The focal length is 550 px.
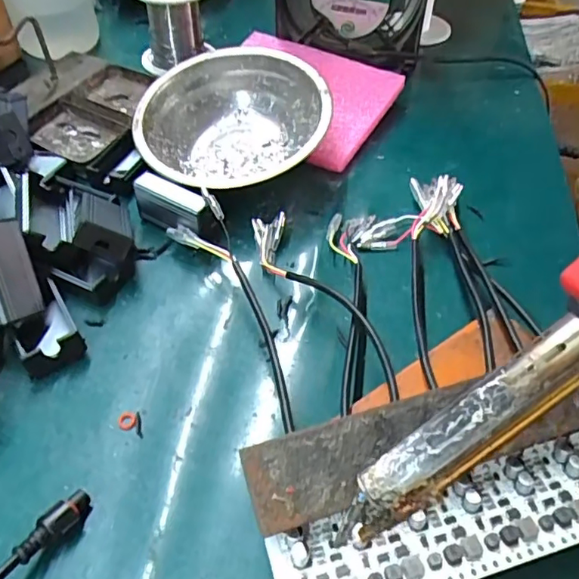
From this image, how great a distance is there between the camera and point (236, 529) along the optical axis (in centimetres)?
23.1

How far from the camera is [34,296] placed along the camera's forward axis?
0.287 meters

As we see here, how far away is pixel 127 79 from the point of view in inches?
17.62

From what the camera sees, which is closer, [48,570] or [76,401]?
[48,570]

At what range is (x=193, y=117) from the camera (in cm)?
40.4

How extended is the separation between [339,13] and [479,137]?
152mm

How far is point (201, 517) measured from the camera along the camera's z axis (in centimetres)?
23.3

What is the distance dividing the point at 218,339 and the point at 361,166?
17.3 cm

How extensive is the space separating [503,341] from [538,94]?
28.6 centimetres

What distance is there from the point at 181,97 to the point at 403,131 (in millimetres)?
167

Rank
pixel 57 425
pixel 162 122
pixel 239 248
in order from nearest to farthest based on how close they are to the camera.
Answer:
pixel 57 425 < pixel 239 248 < pixel 162 122

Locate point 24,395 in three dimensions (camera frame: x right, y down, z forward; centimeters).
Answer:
(-13.1, 5.3, 27.2)

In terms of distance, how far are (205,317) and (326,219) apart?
4.16 inches

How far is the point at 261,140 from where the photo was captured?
15.41 inches

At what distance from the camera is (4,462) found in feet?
0.817

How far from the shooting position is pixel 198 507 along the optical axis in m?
0.236

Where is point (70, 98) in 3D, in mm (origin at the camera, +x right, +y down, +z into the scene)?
(-166, -144, 415)

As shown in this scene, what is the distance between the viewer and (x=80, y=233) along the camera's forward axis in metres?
0.292

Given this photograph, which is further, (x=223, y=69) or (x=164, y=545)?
(x=223, y=69)

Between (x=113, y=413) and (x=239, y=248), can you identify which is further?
(x=239, y=248)

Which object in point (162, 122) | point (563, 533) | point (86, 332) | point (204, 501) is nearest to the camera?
point (563, 533)

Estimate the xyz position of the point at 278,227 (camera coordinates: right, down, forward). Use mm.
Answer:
(-7, -38, 334)

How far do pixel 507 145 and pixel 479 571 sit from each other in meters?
0.315
